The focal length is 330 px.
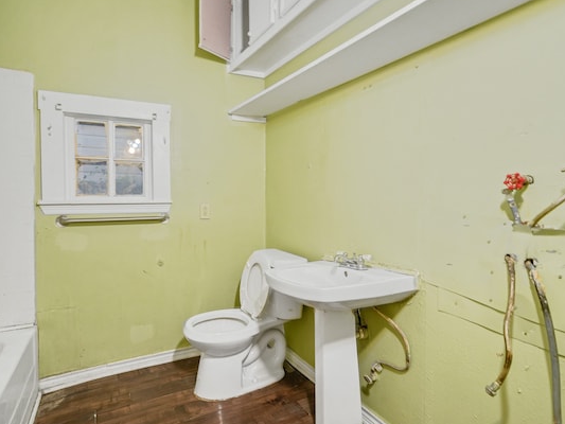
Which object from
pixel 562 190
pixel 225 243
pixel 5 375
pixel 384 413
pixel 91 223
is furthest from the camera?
pixel 225 243

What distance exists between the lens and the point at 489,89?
4.04 ft

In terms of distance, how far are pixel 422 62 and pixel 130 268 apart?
204cm

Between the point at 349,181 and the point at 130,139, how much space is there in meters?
1.47

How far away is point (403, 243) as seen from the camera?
60.8 inches

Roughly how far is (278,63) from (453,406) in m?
2.18

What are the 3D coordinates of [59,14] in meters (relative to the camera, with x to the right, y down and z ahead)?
(-1.34, -1.19, 1.93)

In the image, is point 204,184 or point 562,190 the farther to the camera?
point 204,184

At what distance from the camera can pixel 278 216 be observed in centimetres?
247

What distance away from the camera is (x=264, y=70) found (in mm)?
2471

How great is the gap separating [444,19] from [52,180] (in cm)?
214

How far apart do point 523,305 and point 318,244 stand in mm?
1091

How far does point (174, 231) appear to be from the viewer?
2.29 meters

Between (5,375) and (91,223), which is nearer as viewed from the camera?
(5,375)

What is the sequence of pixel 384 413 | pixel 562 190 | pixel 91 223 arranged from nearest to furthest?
pixel 562 190, pixel 384 413, pixel 91 223

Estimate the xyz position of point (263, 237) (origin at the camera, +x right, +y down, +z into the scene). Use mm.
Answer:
(-157, 208, 2627)

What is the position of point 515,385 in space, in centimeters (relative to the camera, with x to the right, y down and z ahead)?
(80, 60, 117)

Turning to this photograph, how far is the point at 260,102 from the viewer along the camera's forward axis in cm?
217

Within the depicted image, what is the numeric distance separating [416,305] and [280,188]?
126cm

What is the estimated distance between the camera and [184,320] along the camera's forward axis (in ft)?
7.69

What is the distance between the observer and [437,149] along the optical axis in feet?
4.60

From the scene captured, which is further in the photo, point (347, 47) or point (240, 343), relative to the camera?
point (240, 343)

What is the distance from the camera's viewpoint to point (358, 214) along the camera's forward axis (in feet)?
5.83
